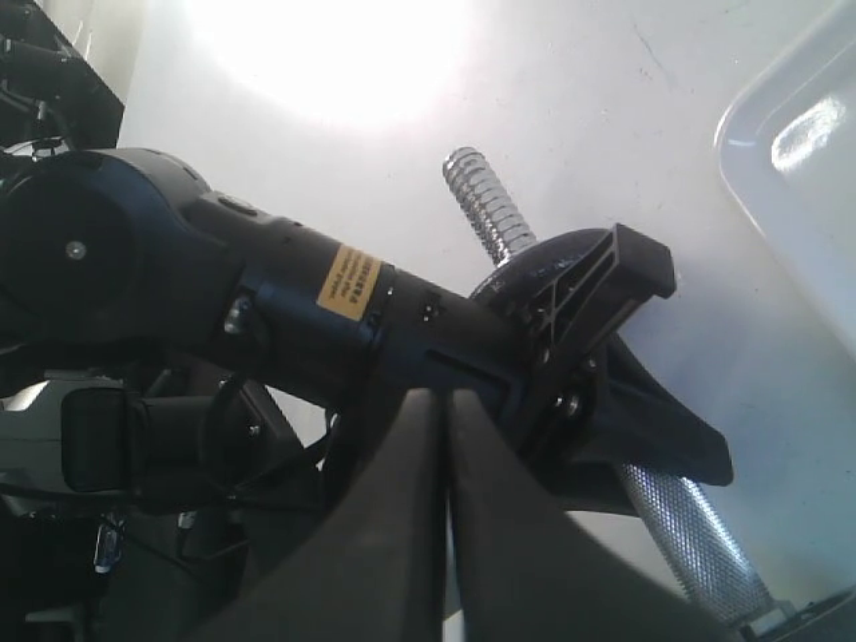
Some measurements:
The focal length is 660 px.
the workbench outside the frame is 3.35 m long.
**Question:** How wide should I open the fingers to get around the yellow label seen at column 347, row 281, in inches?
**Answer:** About 0.6 in.

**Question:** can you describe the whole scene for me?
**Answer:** a black robot arm reaches in from the left, with its gripper over a silver metal rod that has a ridged end and a textured section. the surface below is pale with a bright glare near the top, and part of a white, smooth-rimmed object shows on the right. dark equipment and cables fill the lower left.

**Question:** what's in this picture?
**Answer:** a black robot arm with its gripper over a shiny metal rod on a pale surface, seen from a wrist camera.

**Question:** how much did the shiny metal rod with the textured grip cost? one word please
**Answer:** unknown

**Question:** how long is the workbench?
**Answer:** the workbench is 3.35 m long.

